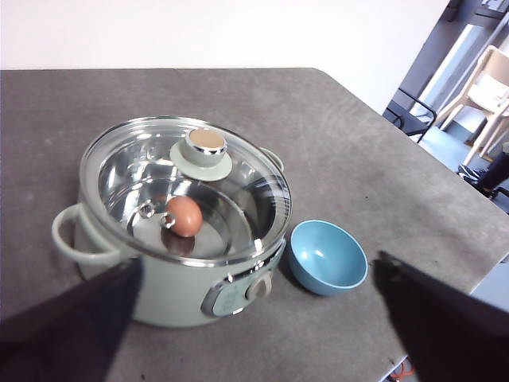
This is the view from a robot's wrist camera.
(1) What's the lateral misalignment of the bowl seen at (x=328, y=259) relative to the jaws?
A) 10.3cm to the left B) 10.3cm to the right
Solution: B
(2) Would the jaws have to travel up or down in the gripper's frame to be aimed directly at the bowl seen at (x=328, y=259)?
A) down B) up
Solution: A
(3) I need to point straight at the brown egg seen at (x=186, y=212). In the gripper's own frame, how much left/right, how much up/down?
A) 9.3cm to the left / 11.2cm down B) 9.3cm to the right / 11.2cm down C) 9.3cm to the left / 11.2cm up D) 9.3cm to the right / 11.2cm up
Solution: A
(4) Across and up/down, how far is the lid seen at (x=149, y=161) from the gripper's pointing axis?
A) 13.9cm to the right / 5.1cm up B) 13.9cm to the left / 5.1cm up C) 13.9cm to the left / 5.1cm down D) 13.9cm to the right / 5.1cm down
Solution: C
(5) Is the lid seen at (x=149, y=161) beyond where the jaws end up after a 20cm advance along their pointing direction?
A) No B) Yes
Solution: B
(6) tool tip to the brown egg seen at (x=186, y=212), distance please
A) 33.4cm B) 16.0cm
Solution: A
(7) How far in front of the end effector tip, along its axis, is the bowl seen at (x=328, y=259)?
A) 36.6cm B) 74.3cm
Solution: A
